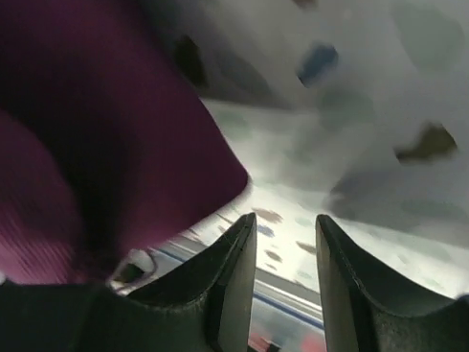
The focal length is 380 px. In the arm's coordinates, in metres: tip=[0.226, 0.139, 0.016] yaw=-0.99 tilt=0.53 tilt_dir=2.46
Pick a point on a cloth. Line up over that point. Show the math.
Cloth: at (103, 156)
Spot straight below the gripper: (301, 197)
Error right in the image ~ -0.039 m
Error up in the image ~ 0.055 m
Image right, in the arm's axes = (cos(yaw), sin(yaw)) = (cos(-0.99), sin(-0.99)) = (0.549, -0.836)
Image up, in the arm's axes = (-sin(yaw), cos(yaw)) = (0.836, 0.549)
Move = error right * image right + error up * image up = -0.039 * (0.549, -0.836) + 0.055 * (0.836, 0.549) = (0.025, 0.063) m
New position = tip + move = (0.226, 0.139) + (0.025, 0.063) = (0.251, 0.202) m
Distance to move = sqrt(0.025**2 + 0.063**2) = 0.068 m
Lined up to begin with (within 0.02 m)? 0.068 >= 0.02, so no
